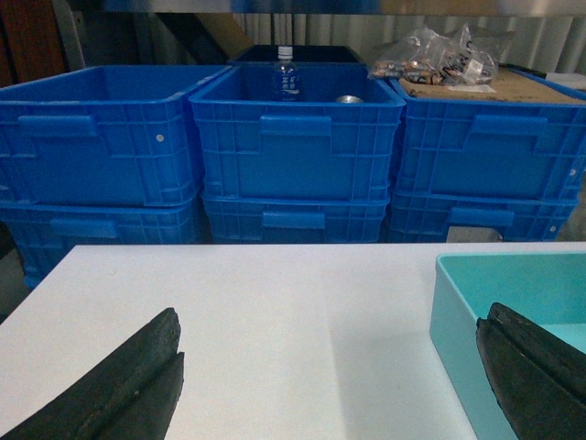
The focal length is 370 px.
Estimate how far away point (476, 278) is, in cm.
39.8
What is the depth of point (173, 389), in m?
0.096
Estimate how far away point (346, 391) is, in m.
0.360
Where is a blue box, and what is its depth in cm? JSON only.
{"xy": [314, 148], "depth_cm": 56.0}
